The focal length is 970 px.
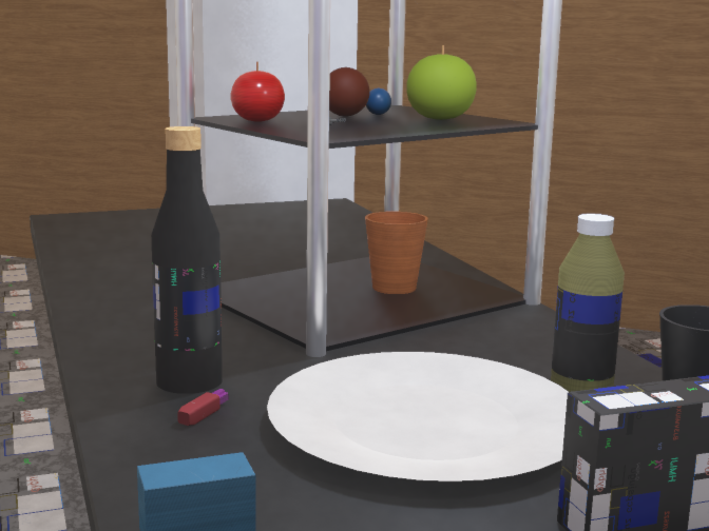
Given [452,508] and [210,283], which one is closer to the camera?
[452,508]

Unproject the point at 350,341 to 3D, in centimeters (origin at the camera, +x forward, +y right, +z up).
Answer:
(98.6, -0.4, -7.8)

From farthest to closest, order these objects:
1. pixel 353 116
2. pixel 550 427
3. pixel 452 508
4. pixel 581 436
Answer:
pixel 353 116 → pixel 550 427 → pixel 452 508 → pixel 581 436

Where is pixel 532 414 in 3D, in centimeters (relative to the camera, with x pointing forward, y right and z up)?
(81.0, 14.7, -12.4)

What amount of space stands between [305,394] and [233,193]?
113.5 cm

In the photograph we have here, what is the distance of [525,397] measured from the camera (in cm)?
83.9

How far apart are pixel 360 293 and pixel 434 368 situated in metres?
0.266

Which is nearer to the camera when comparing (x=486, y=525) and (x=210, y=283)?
(x=486, y=525)

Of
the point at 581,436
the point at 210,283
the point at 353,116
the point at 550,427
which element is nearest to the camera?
the point at 581,436

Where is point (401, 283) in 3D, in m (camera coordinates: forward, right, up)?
(1.146, 0.055, -0.022)

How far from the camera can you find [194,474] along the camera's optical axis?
600mm

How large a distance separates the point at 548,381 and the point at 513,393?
0.035 meters

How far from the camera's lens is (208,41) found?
1827 millimetres

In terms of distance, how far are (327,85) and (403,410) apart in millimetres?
302

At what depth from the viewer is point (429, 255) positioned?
1354 millimetres

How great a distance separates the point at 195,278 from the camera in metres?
0.830

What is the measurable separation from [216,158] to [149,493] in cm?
136.0

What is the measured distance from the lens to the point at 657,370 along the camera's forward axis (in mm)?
939

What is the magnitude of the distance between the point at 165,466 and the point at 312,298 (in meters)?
0.350

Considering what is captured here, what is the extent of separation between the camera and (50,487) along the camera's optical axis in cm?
201.9

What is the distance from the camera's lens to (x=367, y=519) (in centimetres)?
65.2

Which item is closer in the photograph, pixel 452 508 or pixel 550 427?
pixel 452 508

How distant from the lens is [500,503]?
680 mm
